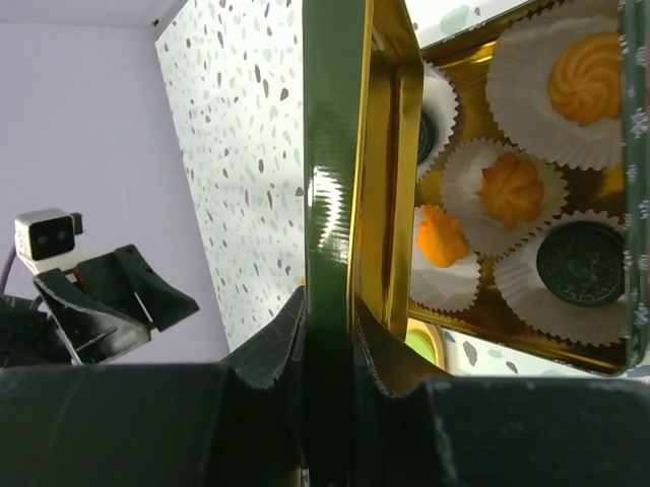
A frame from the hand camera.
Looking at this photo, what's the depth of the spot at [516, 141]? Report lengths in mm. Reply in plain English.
From the look of it, the spot at [516, 141] is 210 mm from the camera.
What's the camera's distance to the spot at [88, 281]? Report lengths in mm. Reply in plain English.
From the lens, the spot at [88, 281] is about 389 mm away.
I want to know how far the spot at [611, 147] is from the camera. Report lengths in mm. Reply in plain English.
Along the camera's viewing axis, the spot at [611, 147] is 179 mm out.
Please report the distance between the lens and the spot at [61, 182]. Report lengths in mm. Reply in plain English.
The range from the camera to the spot at [61, 182] is 718 mm.
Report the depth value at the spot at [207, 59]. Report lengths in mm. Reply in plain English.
From the lens, the spot at [207, 59] is about 559 mm away.
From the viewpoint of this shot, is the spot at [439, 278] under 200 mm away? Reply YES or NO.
NO
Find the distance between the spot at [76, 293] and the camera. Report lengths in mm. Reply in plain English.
The scene depth at the spot at [76, 293] is 357 mm.
